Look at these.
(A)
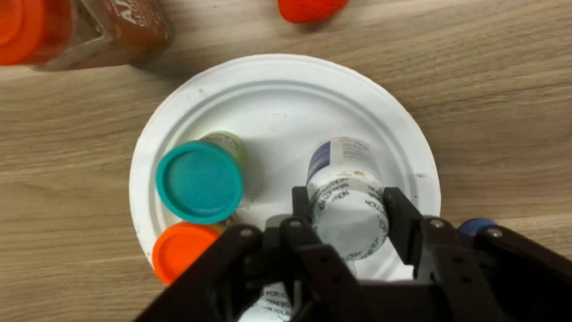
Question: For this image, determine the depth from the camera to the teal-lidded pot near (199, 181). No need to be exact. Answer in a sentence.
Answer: The teal-lidded pot near (199, 181) sits 191 millimeters from the camera.

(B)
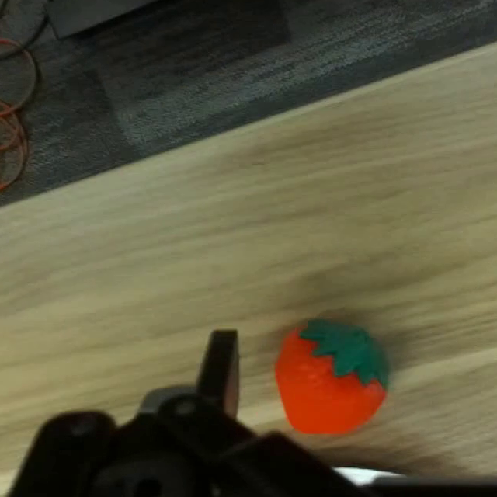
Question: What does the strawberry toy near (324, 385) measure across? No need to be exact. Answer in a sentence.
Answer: A gripper closing on the strawberry toy near (324, 385) needs an opening of about 45 millimeters.

